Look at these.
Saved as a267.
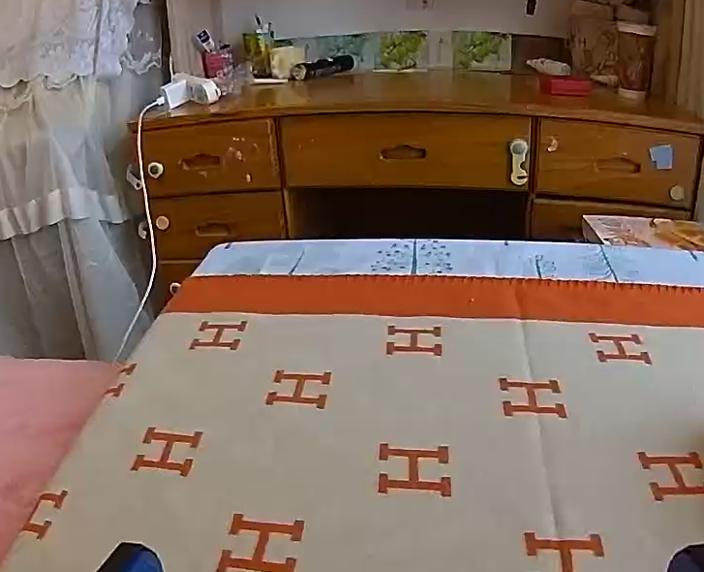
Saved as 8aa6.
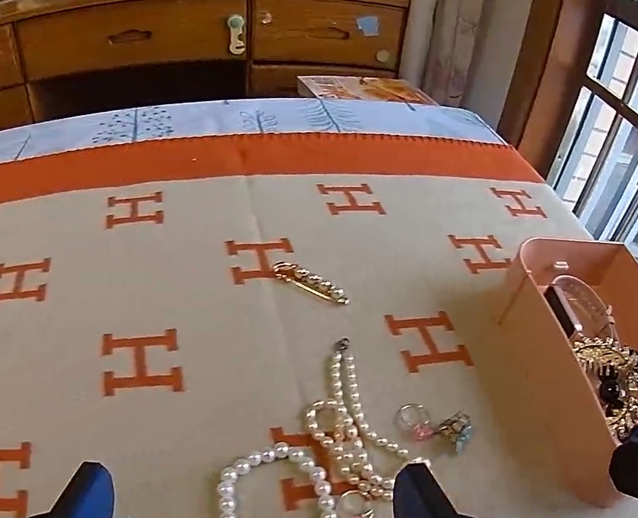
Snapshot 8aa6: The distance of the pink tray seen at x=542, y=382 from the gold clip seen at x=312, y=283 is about 160mm.
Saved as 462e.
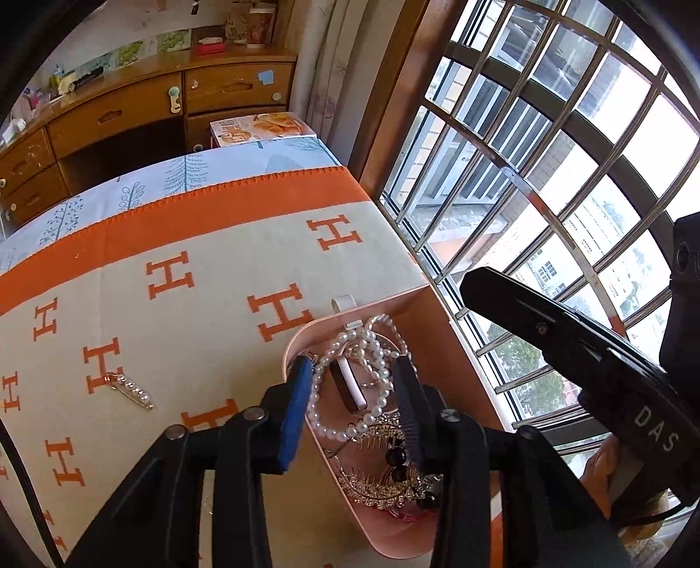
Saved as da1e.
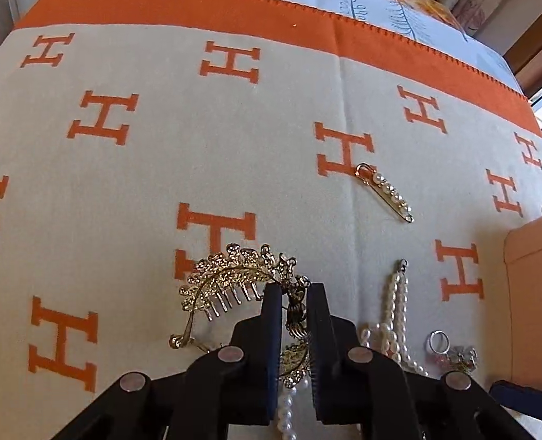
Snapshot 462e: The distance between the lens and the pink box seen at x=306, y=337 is 176mm.
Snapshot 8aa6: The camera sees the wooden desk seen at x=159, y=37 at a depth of 883mm.
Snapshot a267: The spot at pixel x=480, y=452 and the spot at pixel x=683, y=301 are 301mm apart.
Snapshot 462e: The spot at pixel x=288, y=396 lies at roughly 89mm from the camera.
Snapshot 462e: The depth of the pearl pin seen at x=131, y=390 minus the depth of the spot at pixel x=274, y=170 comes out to -166mm.
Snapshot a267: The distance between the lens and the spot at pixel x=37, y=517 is 344mm.
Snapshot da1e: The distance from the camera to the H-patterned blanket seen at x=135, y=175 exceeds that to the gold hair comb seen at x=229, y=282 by 45mm.
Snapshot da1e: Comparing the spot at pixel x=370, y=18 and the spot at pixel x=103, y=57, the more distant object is the spot at pixel x=370, y=18.
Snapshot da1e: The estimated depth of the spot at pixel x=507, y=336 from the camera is 190mm.
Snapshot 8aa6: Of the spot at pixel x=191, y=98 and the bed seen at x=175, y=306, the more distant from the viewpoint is the spot at pixel x=191, y=98.
